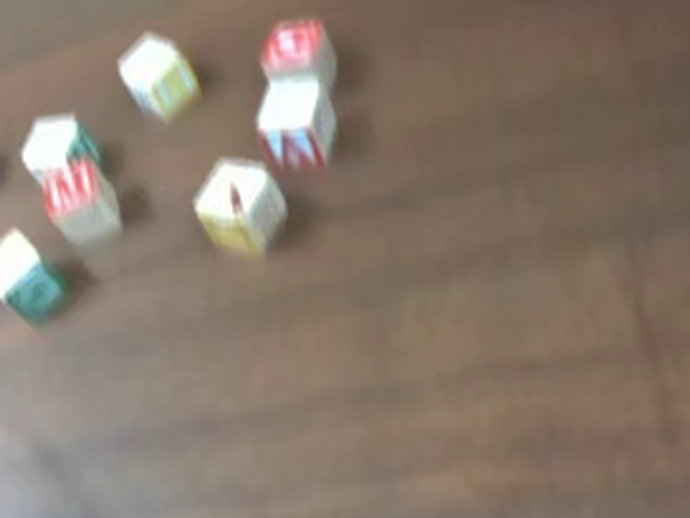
> Which side of the green-faced cube near column 29, row 284, right or left from the camera's view, can a gripper come in from sideways with no risk of bumping the pale cube near column 241, row 198? Format: JSON
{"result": "left"}
> Hit the pale cube near column 241, row 198 from its left side, as seen in the image: would it move toward the picture's middle? Format: JSON
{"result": "yes"}
> Swinging the camera left or right would put the green-faced cube near column 29, row 284 farther from the centre of view. Which is it? Format: JSON
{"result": "right"}
